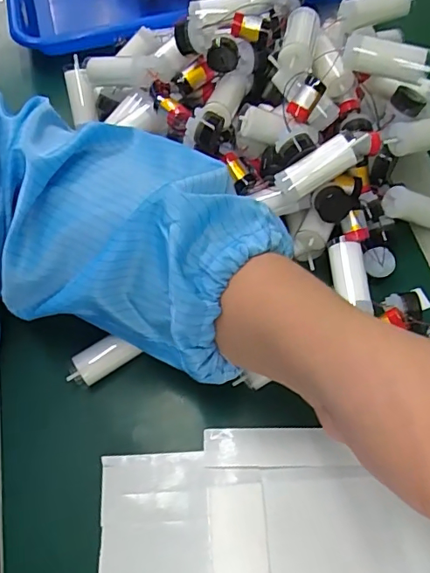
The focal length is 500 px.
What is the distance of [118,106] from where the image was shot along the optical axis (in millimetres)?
372

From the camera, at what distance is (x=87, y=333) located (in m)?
0.303

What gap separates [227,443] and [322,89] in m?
0.224

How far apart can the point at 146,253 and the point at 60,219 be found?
0.177ft

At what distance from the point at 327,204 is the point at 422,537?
7.55 inches

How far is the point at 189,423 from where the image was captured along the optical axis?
29.7 centimetres

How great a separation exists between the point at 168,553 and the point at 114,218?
0.581 feet

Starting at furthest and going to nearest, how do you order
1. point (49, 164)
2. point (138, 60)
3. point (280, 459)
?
1. point (138, 60)
2. point (280, 459)
3. point (49, 164)

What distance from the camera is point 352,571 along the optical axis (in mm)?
265

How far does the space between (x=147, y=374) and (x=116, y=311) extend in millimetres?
72

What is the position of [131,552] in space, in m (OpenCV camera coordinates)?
(-0.044, 0.141, 0.266)

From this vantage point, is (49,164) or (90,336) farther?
(90,336)

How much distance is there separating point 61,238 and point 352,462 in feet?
0.662

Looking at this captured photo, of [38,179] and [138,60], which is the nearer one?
[38,179]

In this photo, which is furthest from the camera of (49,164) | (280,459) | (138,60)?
(138,60)

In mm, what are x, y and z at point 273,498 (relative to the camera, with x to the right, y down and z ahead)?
(33, 119, 279)

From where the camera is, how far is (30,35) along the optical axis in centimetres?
42.2

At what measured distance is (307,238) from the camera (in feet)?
1.032

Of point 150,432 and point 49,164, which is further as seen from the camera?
point 150,432

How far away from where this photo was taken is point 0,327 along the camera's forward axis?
1.035 ft

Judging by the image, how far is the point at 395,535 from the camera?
0.874 feet

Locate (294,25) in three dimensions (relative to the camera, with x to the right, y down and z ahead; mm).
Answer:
(49, -162, 305)

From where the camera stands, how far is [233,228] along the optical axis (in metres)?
0.226
